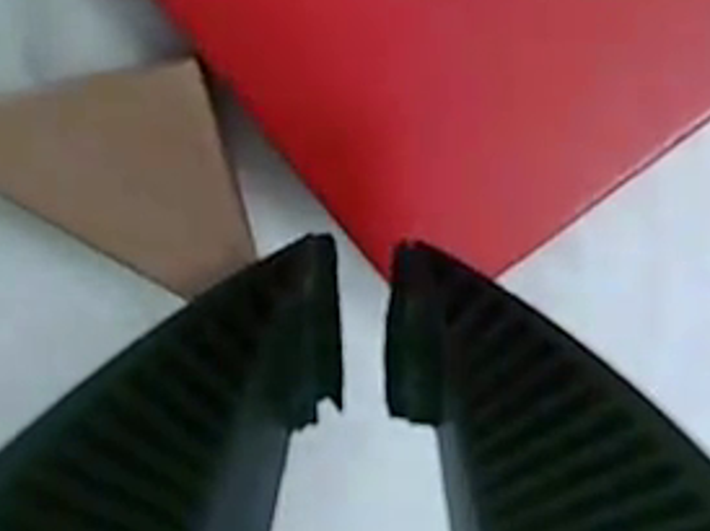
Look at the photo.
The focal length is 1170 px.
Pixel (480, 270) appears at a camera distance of 13 cm.
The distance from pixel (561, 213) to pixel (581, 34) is 2 cm.
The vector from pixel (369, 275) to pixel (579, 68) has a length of 4 cm.
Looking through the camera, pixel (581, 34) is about 12 cm away.
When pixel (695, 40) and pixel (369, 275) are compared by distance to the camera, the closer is pixel (695, 40).
